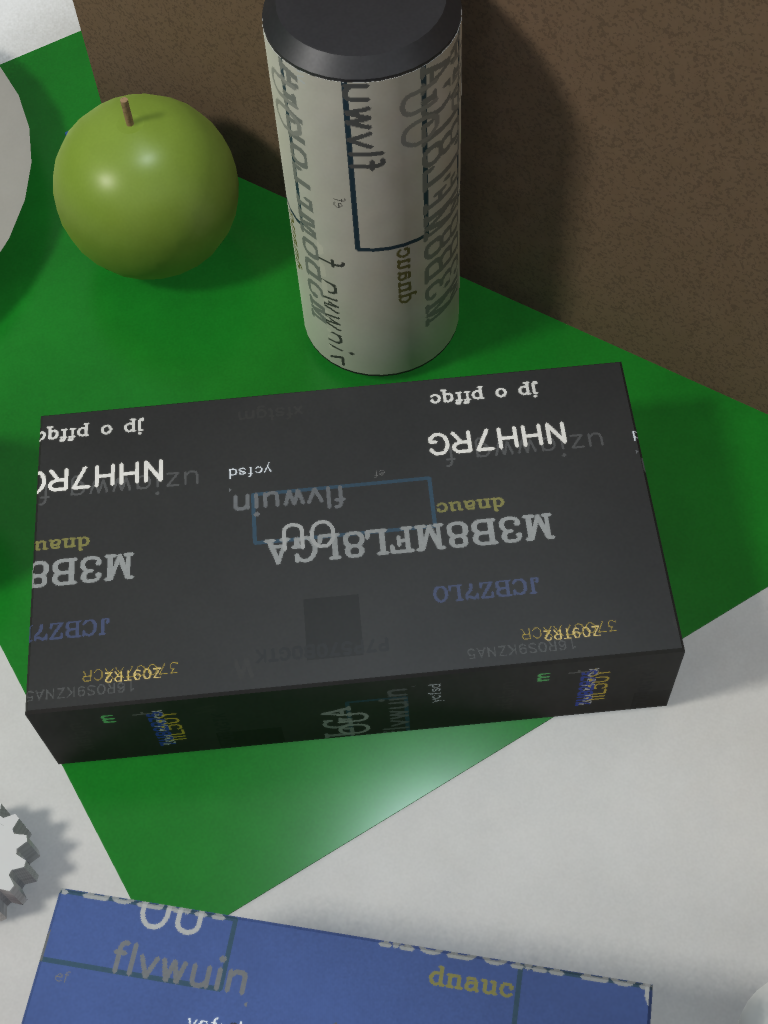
**Who's closer to the camera, the surface at x=91, y=249 or the can at x=371, y=172?**
The can at x=371, y=172

**Estimate the true distance between the can at x=371, y=172 and the surface at x=302, y=115.**
2.5 cm

**Is the box at x=345, y=565 more than 50 cm from where the picture was taken? True or false?**
False

**What's the straight distance from the box at x=345, y=565 over to the surface at x=585, y=396?**
9.0 cm

**Is the surface at x=728, y=259 more distant from the camera than 80 cm? True or false?**
False

**Between the surface at x=728, y=259 and the surface at x=58, y=624, how far is it?**
21.9 cm

